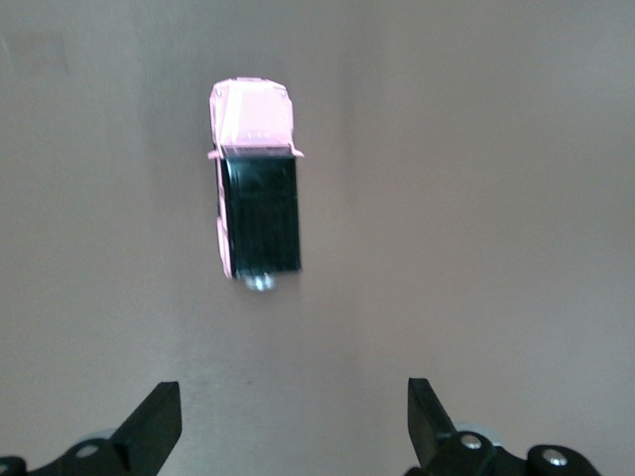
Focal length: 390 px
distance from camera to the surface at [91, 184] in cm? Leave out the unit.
24.1
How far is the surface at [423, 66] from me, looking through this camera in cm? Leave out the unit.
28.5
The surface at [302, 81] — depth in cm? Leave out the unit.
26.4
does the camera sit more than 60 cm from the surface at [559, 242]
no
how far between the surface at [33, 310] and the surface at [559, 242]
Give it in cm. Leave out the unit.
41.0
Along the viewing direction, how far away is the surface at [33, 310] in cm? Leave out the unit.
24.3
